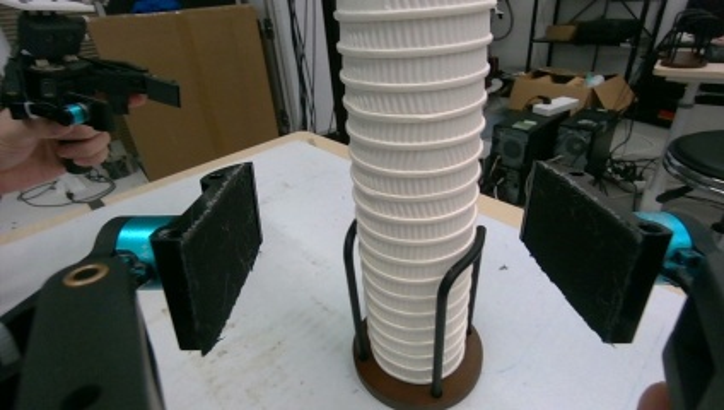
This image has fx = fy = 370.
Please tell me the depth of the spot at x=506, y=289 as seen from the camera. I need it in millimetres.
370 mm
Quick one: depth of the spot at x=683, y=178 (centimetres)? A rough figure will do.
83 cm
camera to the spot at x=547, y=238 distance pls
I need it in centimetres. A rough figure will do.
10 cm
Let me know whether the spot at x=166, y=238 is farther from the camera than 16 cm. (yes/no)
no
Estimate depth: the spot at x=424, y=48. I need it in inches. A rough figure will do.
6 in
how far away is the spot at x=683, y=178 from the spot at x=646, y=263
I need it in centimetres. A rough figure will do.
102 cm
